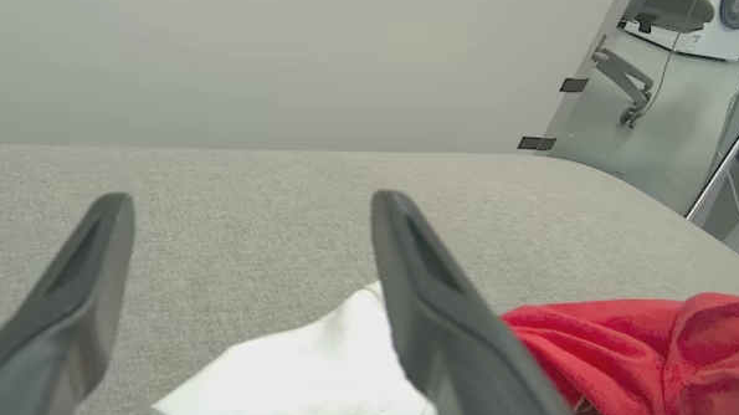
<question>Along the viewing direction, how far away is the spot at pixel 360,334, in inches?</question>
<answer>About 9.6 in.</answer>
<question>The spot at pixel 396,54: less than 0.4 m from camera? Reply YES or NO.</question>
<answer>NO</answer>
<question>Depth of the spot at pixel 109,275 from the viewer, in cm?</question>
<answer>The depth is 8.3 cm.</answer>
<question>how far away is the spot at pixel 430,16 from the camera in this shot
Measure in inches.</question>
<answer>The depth is 28.3 in.</answer>
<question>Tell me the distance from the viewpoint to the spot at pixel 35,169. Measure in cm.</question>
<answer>Close to 34.4 cm.</answer>
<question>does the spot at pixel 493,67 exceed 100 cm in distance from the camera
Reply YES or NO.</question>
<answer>NO</answer>
